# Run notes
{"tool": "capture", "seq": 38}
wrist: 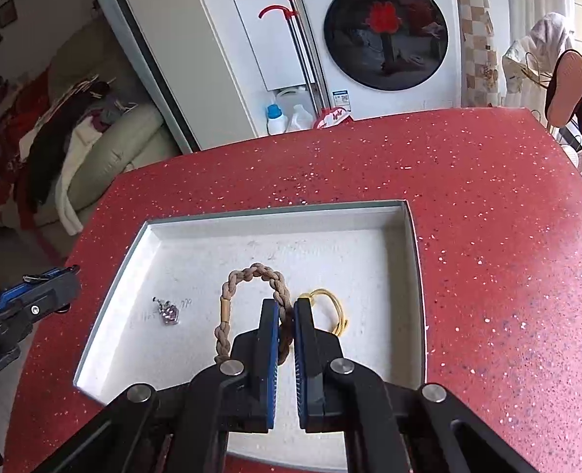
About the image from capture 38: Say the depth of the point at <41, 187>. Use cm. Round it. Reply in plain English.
In camera coordinates, the point at <41, 187> has a depth of 89 centimeters.
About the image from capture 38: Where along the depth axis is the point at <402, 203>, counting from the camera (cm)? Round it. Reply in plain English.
The estimated depth of the point at <402, 203> from the camera is 25 centimeters.
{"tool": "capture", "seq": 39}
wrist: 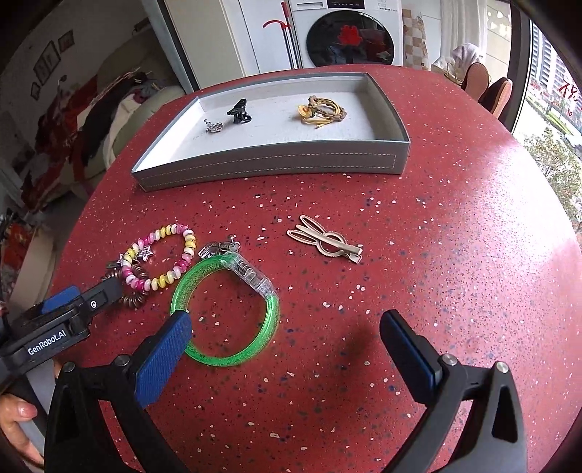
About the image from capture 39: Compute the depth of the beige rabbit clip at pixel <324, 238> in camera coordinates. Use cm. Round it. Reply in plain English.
Relative to the camera, the beige rabbit clip at pixel <324, 238> sits at a depth of 15 centimeters.
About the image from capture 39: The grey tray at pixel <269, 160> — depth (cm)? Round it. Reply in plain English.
The range from the camera to the grey tray at pixel <269, 160> is 18 centimeters.
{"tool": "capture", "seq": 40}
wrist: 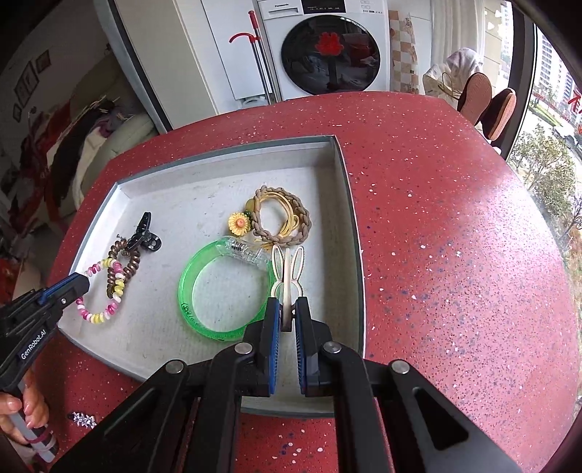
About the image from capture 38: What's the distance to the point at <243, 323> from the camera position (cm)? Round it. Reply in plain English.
Looking through the camera, the point at <243, 323> is about 25 centimeters away.
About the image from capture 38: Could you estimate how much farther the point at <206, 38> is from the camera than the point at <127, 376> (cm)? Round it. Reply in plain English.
The depth of the point at <206, 38> exceeds that of the point at <127, 376> by 56 centimeters.
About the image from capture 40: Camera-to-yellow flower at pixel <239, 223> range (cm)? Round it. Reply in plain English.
The camera sees the yellow flower at pixel <239, 223> at a depth of 17 centimeters.
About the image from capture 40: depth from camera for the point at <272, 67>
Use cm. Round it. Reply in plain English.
The estimated depth of the point at <272, 67> from the camera is 82 centimeters.
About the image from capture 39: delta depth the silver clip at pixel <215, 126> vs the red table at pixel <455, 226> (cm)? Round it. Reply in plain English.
The depth gap between the red table at pixel <455, 226> and the farther silver clip at pixel <215, 126> is 13 centimeters.
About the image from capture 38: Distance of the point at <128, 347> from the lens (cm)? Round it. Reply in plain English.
The point at <128, 347> lies at roughly 26 centimeters from the camera.
